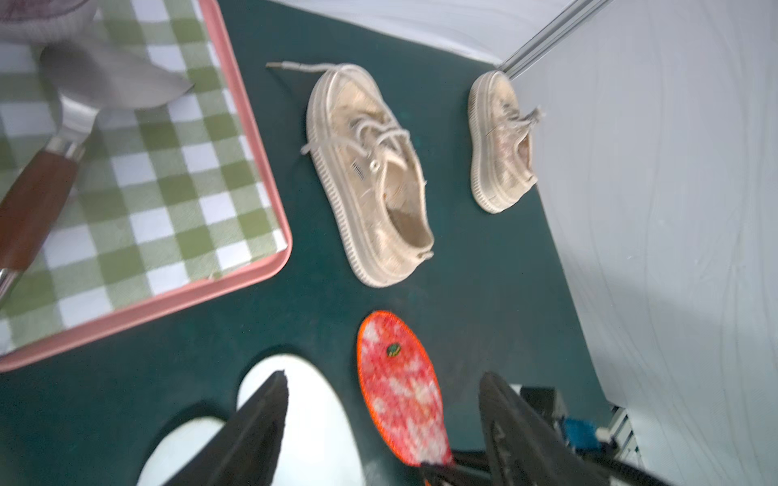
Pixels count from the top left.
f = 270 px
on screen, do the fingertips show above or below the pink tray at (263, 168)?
below

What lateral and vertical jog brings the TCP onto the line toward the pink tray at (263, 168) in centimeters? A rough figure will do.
12 cm to the left and 2 cm up

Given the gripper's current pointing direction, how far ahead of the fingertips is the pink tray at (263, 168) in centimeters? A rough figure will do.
21 cm

